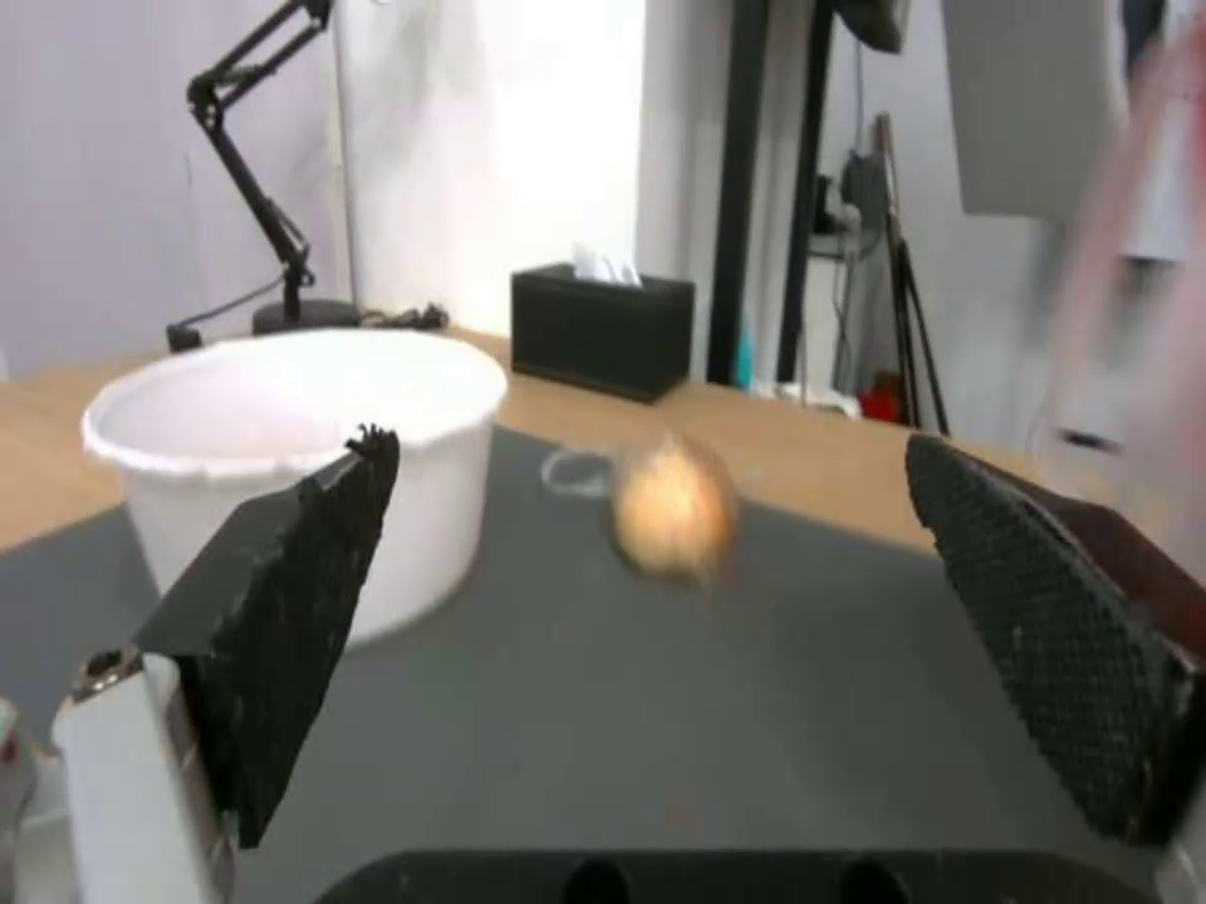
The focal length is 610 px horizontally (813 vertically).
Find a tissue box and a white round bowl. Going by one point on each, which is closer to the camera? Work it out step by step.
Tissue box: at (604, 337), depth ≈ 72.1 cm
White round bowl: at (220, 425), depth ≈ 42.1 cm
Depths: 42.1 < 72.1
Closer to the camera: white round bowl
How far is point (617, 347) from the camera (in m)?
0.716
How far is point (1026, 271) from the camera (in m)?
2.405
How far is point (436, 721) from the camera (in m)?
0.310
